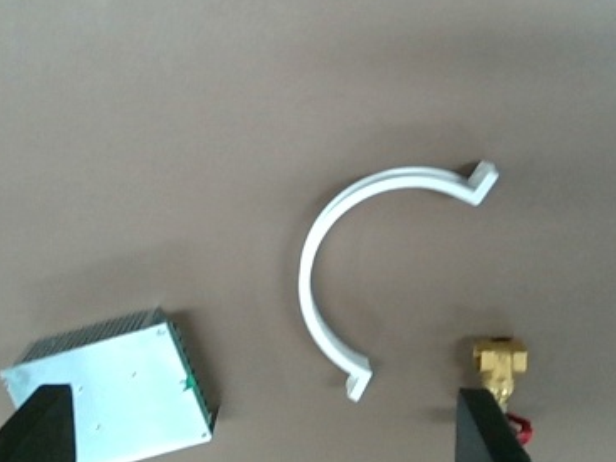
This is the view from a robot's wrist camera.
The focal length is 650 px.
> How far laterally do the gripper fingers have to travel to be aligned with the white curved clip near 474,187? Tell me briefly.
Should be 12.6 cm right.
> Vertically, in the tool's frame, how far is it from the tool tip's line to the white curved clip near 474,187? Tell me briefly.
3.0 cm up in the tool frame.
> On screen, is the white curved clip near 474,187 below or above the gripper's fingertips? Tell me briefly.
In the picture, the white curved clip near 474,187 is above the gripper's fingertips.
